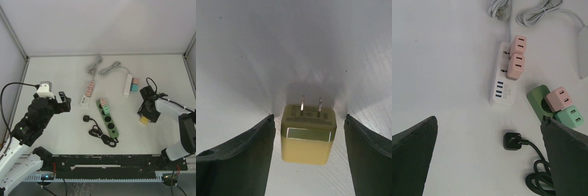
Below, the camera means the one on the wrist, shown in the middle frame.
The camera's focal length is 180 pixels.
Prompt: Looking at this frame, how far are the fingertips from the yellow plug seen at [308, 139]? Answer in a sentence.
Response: Measured at the fingertips, my distance to the yellow plug seen at [308, 139] is 2.2 centimetres.

